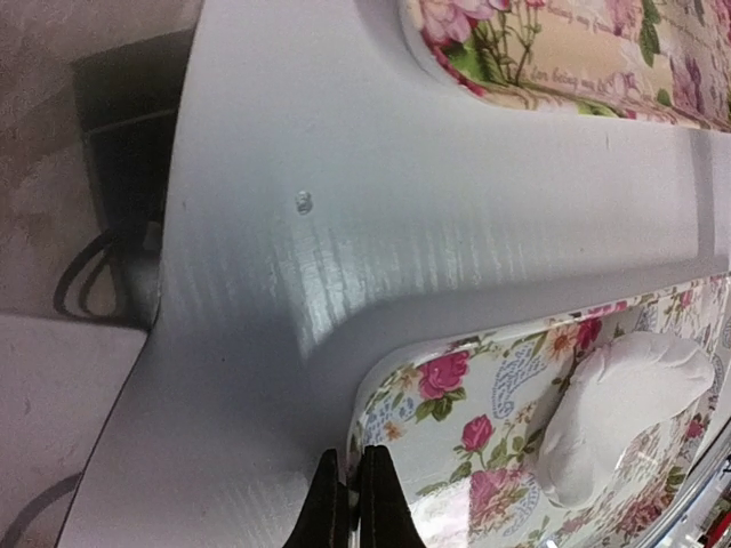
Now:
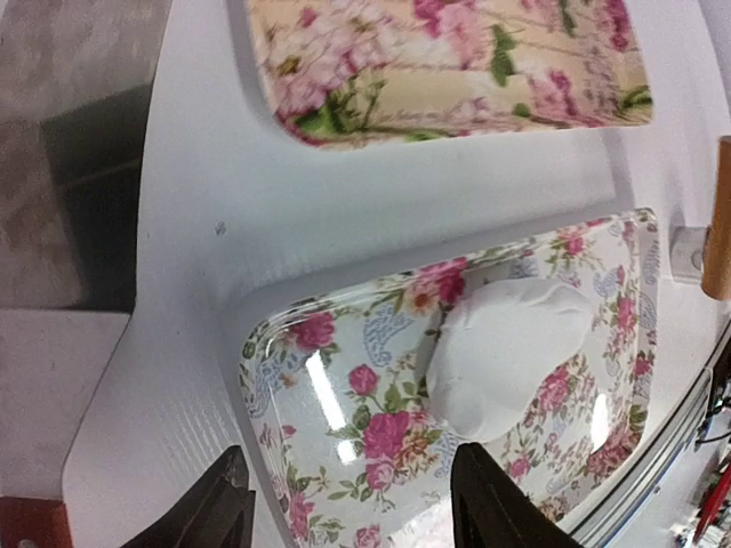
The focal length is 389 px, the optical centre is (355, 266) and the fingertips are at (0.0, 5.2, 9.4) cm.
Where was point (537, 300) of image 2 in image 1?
[676, 362]
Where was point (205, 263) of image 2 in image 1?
[275, 255]
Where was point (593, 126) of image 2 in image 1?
[723, 130]
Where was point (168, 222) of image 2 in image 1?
[220, 186]
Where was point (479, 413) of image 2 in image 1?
[590, 483]
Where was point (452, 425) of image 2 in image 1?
[559, 492]
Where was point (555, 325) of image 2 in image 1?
[680, 390]
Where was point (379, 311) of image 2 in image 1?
[519, 351]
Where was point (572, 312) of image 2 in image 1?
[700, 380]
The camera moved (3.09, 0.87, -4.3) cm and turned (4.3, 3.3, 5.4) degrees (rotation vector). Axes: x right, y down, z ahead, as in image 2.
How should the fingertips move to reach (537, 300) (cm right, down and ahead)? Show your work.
Same point in image 1: (676, 362)
Lens distortion: too large to triangulate
Depth by eye ≈ 15.8 cm
Right of the camera ≈ 8.0 cm
Down from the camera ≈ 1.5 cm
Offset = (right, down, depth) − fingertips = (8.0, 1.5, 15.8) − (0.0, 5.2, 9.4) = (8.0, -3.7, 6.4) cm
Between the fingers? no
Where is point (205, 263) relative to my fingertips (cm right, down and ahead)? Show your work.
Same point in image 1: (275, 255)
Lens distortion: too large to triangulate
Depth by eye ≈ 13.0 cm
Right of the camera ≈ -5.3 cm
Down from the camera ≈ -0.1 cm
Offset = (right, down, depth) − fingertips = (-5.3, -0.1, 13.0) − (0.0, 5.2, 9.4) = (-5.3, -5.3, 3.6) cm
Between the fingers? no
